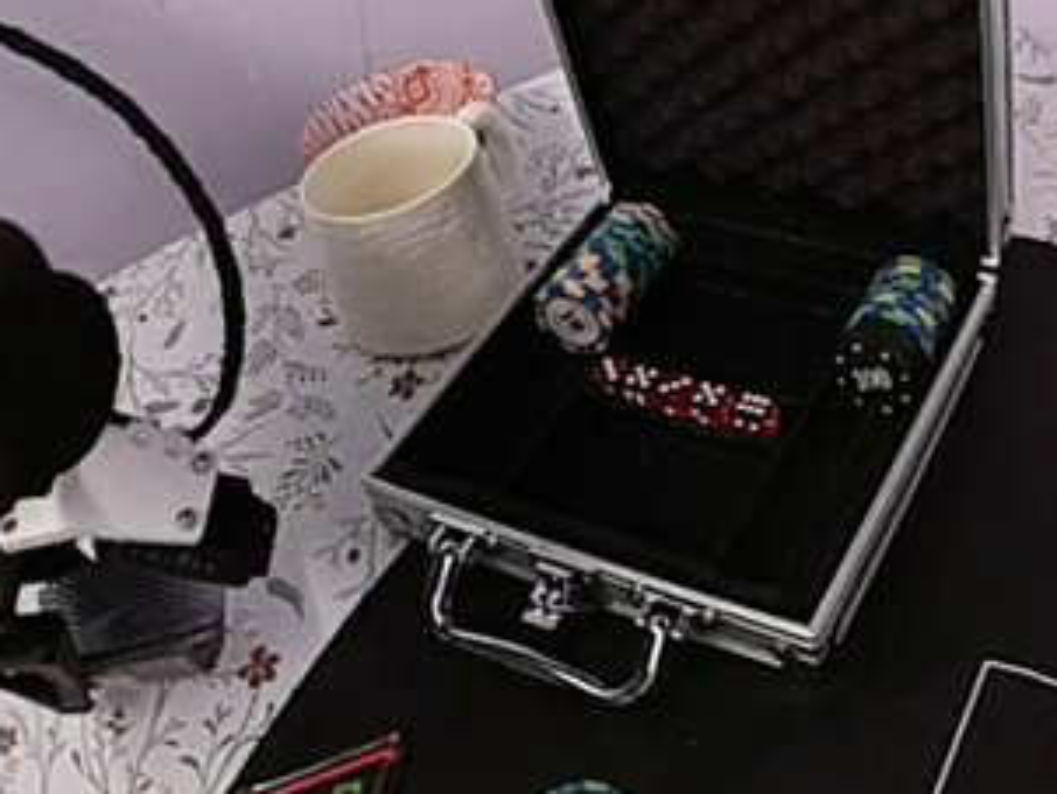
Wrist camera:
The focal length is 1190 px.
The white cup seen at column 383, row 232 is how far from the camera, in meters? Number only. 0.52
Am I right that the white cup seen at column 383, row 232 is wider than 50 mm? yes
